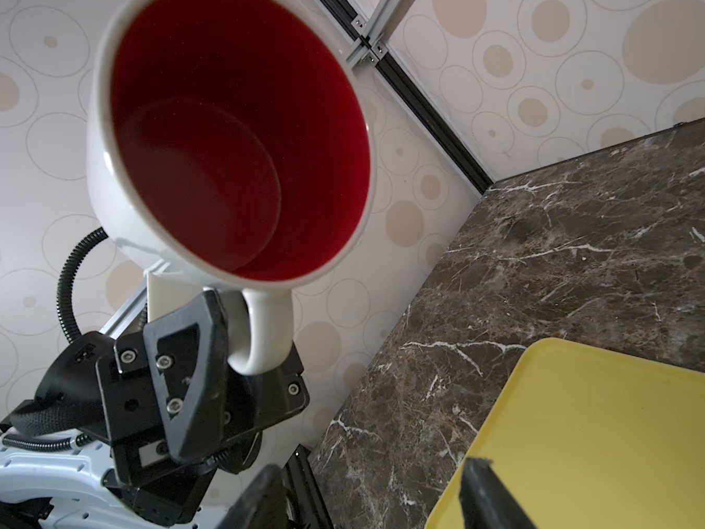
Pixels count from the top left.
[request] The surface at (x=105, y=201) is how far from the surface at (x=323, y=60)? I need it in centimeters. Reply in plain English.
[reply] Going straight from the surface at (x=323, y=60) to the surface at (x=105, y=201) covers 7.9 cm.
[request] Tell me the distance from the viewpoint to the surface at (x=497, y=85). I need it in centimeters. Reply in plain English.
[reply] The camera's distance to the surface at (x=497, y=85) comes out to 66.9 cm.
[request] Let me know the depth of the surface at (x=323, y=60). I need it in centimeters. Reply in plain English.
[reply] The camera is separated from the surface at (x=323, y=60) by 12.3 cm.
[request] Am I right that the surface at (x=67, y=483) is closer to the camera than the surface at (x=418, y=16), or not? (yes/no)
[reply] Yes.
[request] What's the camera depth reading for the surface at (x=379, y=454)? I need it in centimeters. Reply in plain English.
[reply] Along the camera's viewing axis, the surface at (x=379, y=454) is 52.7 cm out.
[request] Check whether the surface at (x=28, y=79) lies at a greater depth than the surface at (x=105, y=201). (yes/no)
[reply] Yes.
